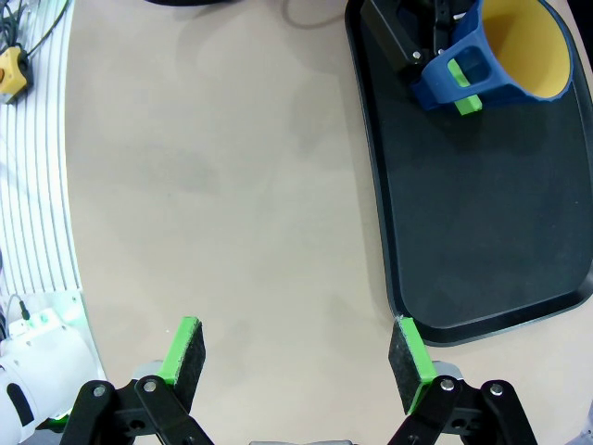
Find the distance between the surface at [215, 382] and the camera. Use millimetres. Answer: 301 millimetres
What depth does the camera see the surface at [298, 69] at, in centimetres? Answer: 26.9 centimetres
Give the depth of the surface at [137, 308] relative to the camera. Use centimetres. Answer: 29.8 centimetres
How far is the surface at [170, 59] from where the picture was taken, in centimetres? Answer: 27.3 centimetres
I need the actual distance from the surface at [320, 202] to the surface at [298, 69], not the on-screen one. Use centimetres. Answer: 11.8 centimetres
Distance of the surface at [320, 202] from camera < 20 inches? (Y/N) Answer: Y
